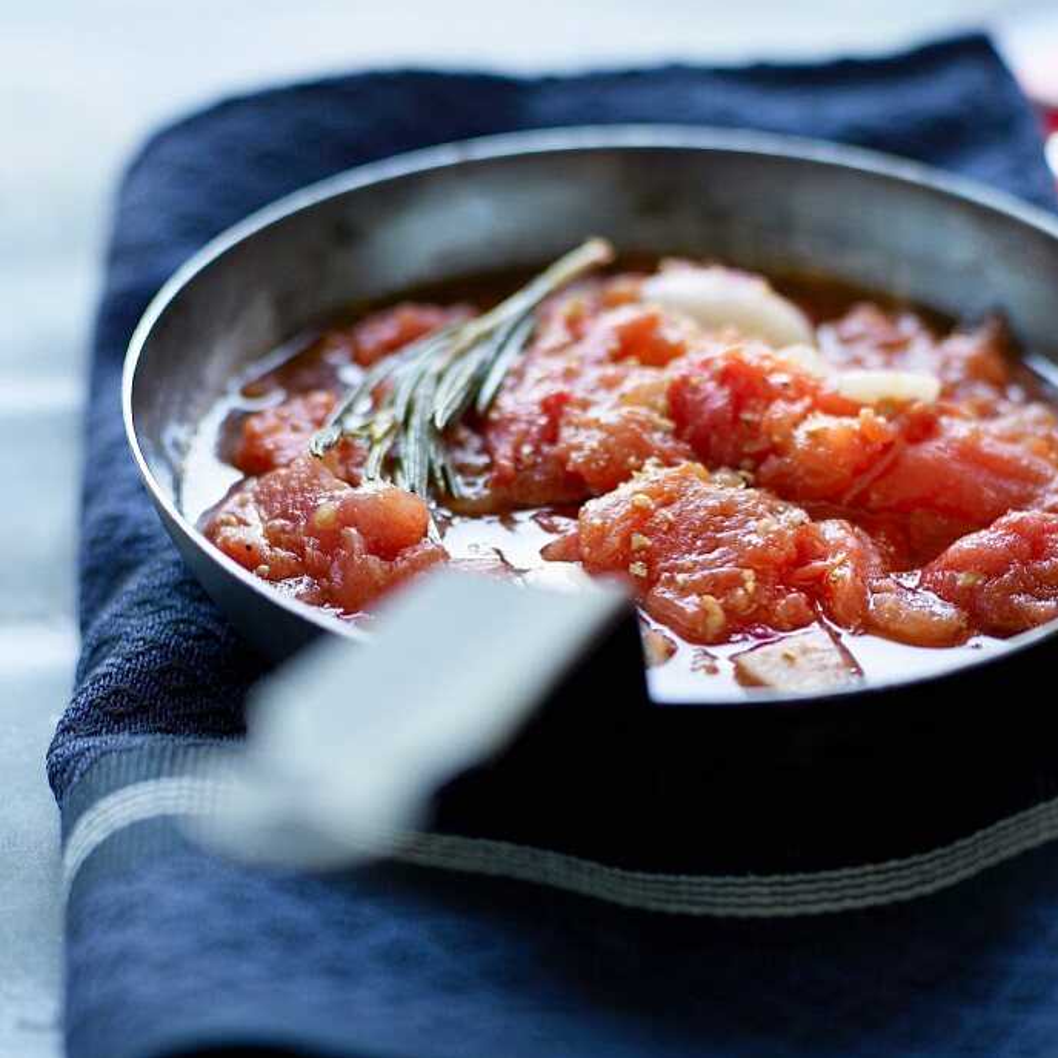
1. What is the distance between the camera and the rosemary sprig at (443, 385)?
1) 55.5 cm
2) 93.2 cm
1
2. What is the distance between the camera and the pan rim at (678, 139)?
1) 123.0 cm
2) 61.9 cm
2
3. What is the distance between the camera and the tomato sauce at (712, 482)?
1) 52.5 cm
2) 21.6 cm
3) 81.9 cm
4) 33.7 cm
1
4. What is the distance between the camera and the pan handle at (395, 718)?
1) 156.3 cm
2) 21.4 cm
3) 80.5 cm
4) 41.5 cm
4
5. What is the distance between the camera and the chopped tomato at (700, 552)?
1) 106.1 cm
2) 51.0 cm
2
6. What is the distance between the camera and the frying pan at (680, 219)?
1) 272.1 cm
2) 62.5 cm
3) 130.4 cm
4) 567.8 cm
2
